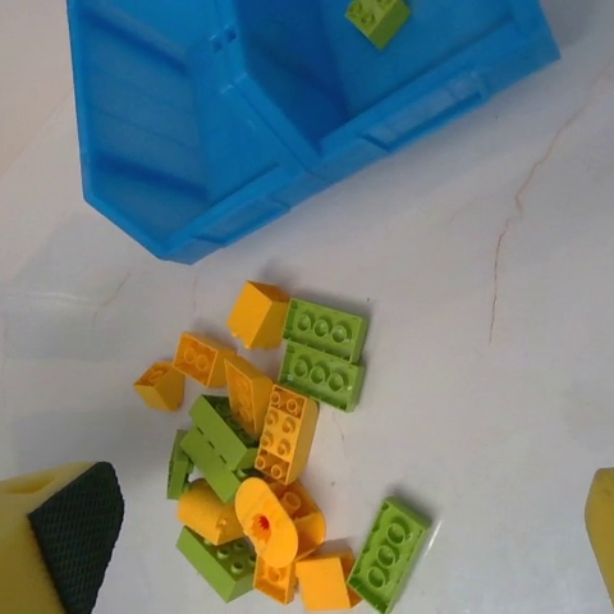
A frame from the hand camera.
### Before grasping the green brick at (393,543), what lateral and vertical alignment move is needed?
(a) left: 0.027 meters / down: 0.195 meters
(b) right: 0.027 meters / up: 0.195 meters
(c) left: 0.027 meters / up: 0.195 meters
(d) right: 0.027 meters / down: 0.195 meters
(d)

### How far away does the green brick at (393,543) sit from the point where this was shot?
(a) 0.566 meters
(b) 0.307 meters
(b)

